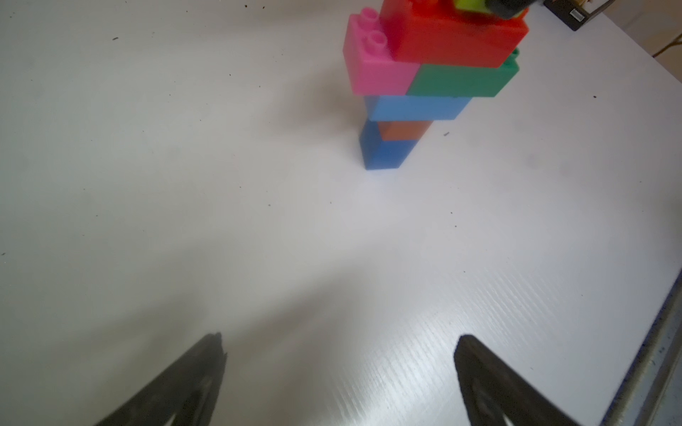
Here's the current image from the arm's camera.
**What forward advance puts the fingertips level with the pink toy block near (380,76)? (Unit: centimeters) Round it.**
~7 centimeters

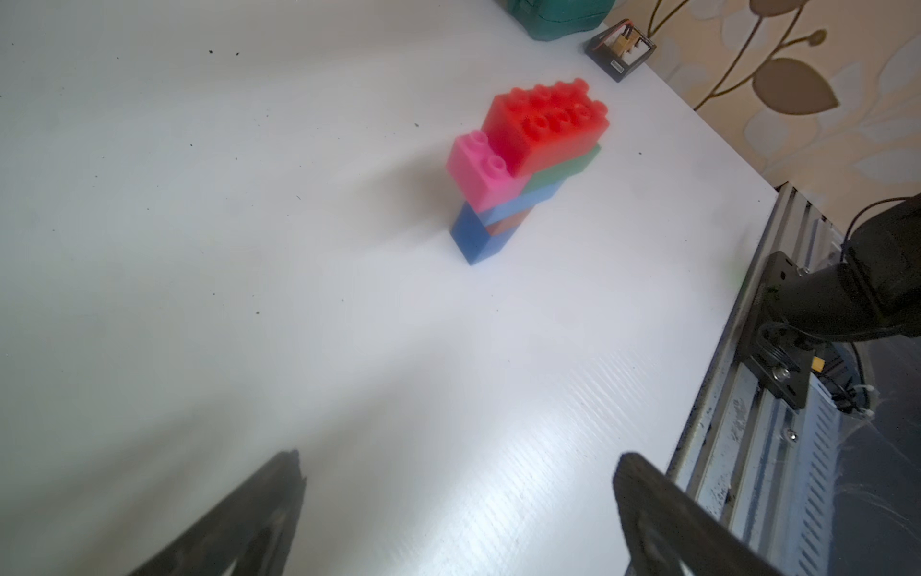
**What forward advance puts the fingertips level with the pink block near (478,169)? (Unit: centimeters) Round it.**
~11 centimeters

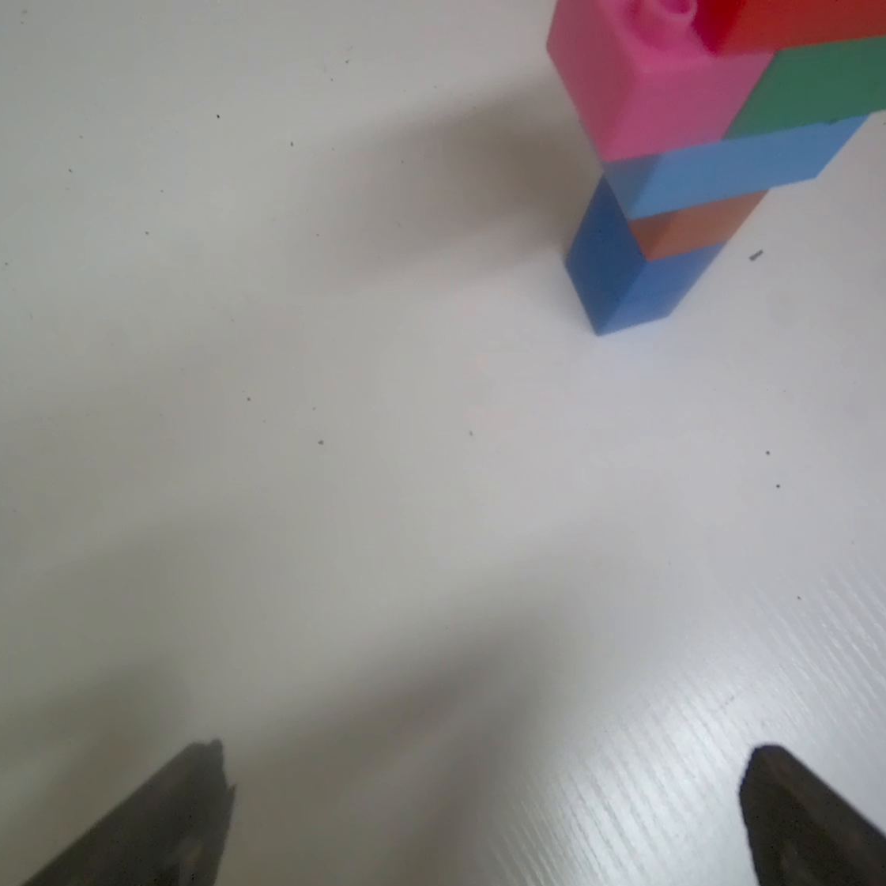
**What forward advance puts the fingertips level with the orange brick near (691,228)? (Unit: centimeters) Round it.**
~10 centimeters

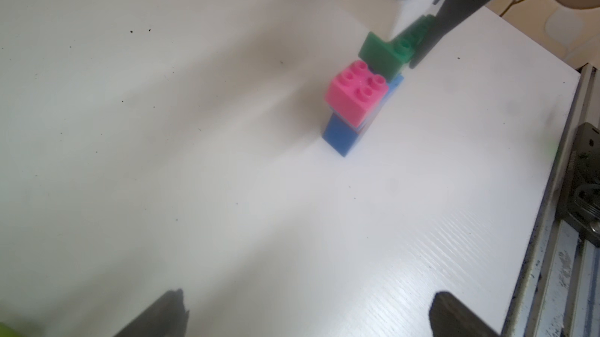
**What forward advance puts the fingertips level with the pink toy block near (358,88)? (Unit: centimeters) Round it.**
~11 centimeters

